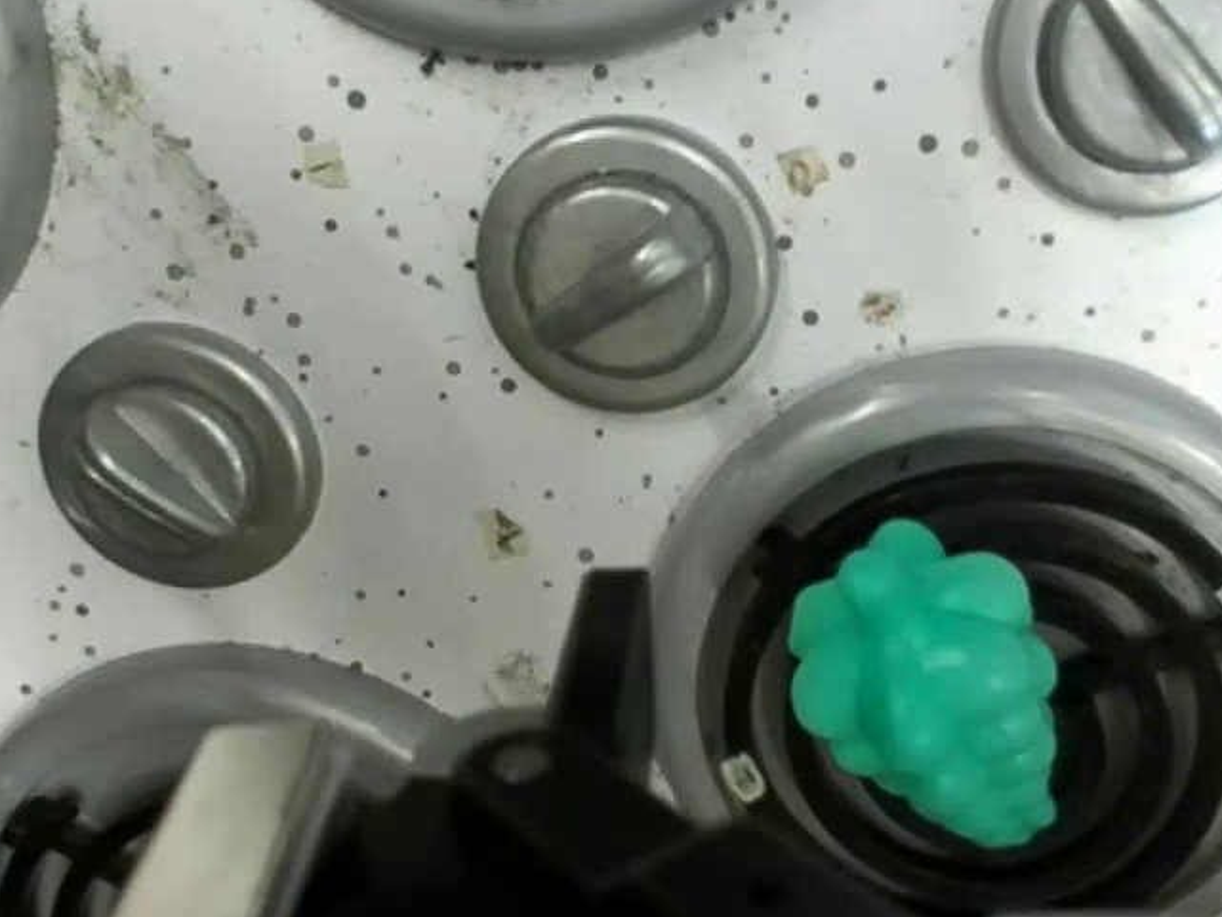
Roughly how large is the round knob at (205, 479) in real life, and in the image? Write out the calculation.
Physical size ≈ 5.1 cm
Edges: (79, 353), (281, 555)
Size in pixels = √((281 - 79)² + (555 - 353)²) = 286 px
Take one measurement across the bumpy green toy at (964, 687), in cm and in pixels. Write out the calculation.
Physical size ≈ 4.5 cm
Edges: (803, 591), (1055, 742)
Size in pixels = √((1055 - 803)² + (742 - 591)²) = 294 px
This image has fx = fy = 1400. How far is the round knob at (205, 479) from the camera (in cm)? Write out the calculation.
Distance = focal length · physical size / size in pixels = 1400 · 5.1 / 286 = 25.0 cm
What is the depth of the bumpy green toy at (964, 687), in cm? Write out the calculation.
Distance = focal length · physical size / size in pixels = 1400 · 4.5 / 294 = 21.4 cm
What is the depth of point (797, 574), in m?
0.247
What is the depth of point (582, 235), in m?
0.235
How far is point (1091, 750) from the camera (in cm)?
25.4
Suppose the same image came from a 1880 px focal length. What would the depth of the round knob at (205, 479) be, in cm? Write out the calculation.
Distance = focal length · physical size / size in pixels = 1880 · 5.1 / 286 = 33.5 cm
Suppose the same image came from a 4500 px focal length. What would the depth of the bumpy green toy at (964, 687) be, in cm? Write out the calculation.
Distance = focal length · physical size / size in pixels = 4500 · 4.5 / 294 = 68.9 cm
